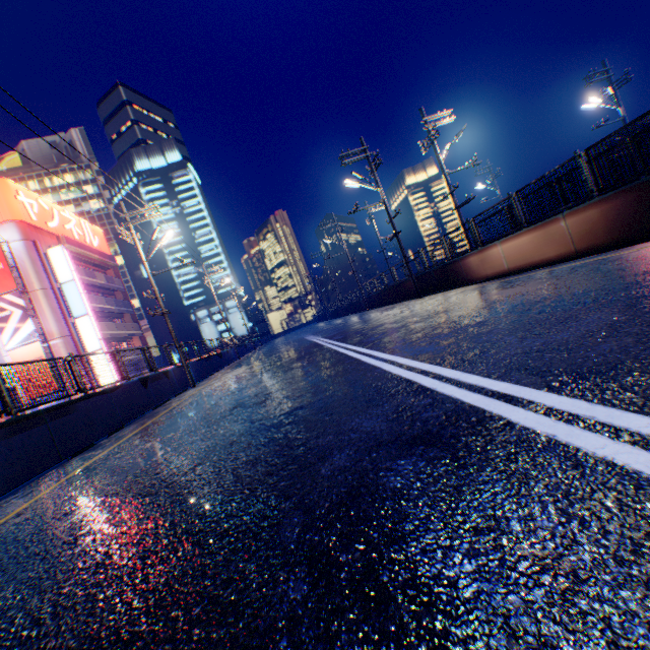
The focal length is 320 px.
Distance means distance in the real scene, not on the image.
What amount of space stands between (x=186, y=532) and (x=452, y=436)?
1.89 m

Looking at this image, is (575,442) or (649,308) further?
(649,308)

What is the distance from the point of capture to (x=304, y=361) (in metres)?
9.65

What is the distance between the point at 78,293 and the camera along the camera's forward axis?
98.9 ft

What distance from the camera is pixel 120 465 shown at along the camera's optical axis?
16.4 feet

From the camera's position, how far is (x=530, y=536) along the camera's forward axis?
3.92 feet

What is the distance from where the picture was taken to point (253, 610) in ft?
4.39

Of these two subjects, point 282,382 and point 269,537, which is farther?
point 282,382

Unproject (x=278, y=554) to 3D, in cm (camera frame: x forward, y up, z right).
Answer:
(162, -114, -23)

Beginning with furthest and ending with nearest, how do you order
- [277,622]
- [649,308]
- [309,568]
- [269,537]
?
[649,308] > [269,537] > [309,568] > [277,622]

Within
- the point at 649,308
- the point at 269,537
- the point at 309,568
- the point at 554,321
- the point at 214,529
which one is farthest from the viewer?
the point at 554,321

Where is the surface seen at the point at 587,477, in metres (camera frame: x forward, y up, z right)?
(1.37, -0.64, 1.10)

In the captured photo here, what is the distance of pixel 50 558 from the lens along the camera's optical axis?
103 inches

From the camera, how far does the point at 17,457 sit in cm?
656

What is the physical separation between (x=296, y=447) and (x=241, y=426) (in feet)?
6.15

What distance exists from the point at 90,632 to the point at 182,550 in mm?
498

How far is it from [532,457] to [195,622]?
1721 mm

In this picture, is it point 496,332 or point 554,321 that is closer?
point 554,321

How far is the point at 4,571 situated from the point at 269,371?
788 centimetres

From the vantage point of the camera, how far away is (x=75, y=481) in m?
5.06

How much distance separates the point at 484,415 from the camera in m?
2.22

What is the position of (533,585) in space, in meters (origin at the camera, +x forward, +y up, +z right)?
(1.03, -0.82, 0.66)

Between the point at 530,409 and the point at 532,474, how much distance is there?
2.26 ft
